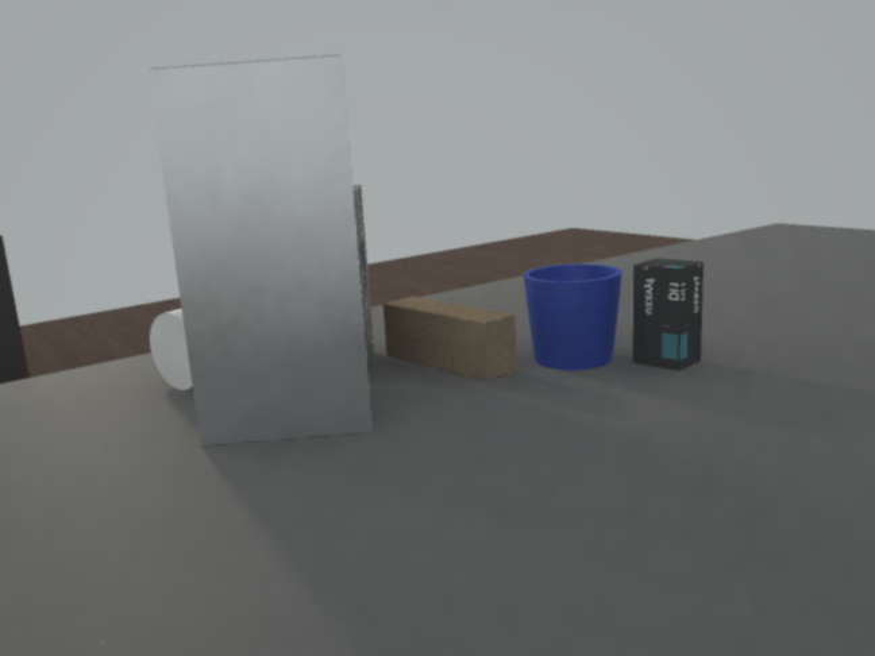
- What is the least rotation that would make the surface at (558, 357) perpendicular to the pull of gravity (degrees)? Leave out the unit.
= 83
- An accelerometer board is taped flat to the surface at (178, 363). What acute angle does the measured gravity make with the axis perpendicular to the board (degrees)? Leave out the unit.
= 90
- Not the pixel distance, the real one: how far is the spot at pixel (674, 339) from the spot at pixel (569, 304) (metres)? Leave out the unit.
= 0.073
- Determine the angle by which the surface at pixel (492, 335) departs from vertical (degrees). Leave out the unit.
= 0
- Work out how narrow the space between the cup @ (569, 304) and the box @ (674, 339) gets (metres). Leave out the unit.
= 0.008
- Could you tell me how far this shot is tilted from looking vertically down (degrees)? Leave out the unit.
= 76
